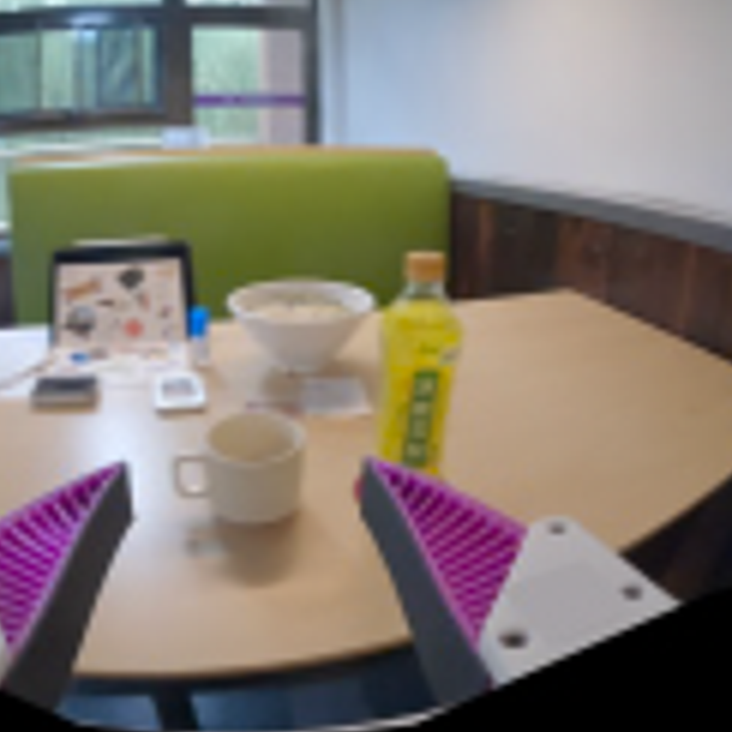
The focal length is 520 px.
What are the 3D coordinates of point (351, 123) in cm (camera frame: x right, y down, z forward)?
(-5.1, -150.1, 303.4)

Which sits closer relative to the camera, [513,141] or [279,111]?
[513,141]

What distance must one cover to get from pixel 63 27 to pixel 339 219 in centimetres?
246.1

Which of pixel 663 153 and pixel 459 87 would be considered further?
pixel 459 87

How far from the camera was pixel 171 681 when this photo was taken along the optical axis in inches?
11.17

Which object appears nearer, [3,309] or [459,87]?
[459,87]

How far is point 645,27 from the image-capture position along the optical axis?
1.026 m

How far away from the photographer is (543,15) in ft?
4.458

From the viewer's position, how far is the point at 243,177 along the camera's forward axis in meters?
1.368

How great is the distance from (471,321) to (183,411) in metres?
0.593

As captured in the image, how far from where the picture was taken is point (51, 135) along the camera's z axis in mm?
2519

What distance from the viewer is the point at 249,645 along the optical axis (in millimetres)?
313

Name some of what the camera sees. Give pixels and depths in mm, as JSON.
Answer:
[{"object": "wooden table", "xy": [597, 411], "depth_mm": 656}, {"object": "white cup", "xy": [237, 471], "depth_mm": 400}, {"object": "white bowl", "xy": [303, 333], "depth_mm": 663}, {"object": "yellow carton", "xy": [423, 375], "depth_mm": 409}, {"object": "green sofa", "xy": [207, 219], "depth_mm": 1369}]

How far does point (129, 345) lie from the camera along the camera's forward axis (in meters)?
0.787

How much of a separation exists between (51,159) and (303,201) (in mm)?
744

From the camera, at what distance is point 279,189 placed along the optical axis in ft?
4.657

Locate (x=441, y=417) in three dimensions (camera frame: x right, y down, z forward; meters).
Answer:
(0.063, 0.043, 0.433)

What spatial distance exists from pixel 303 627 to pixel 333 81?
346.4 cm
